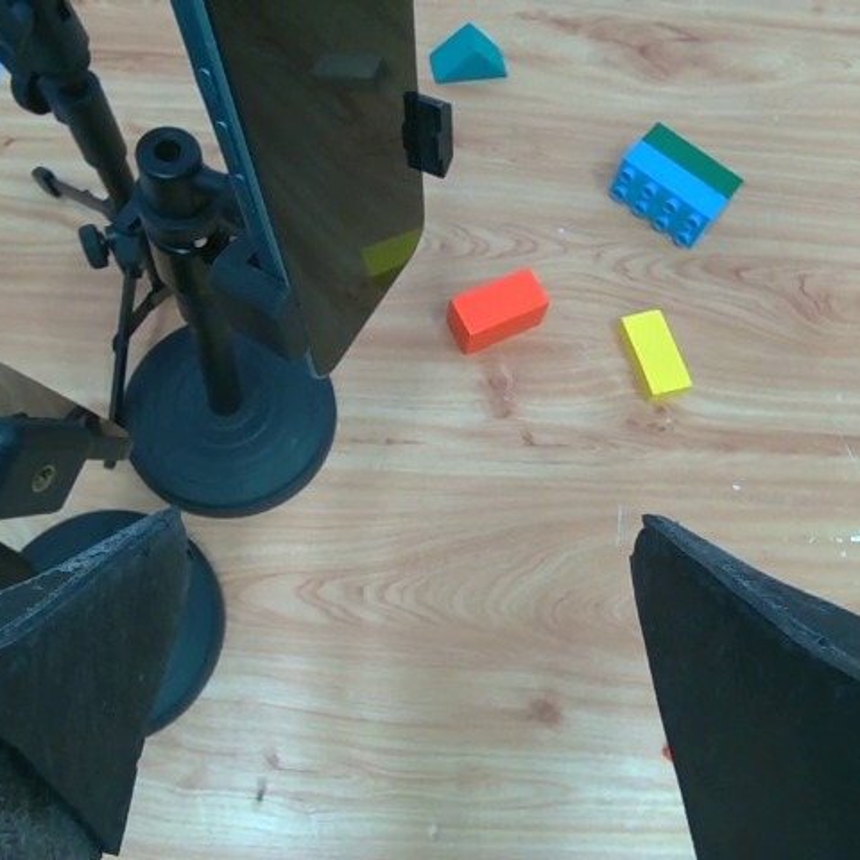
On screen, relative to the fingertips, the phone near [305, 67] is higher.
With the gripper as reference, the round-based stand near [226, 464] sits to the left.
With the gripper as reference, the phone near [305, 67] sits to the left.
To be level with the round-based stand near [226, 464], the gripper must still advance 15.4 centimetres.
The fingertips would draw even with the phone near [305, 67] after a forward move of 8.4 centimetres.
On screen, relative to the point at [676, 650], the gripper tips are higher.
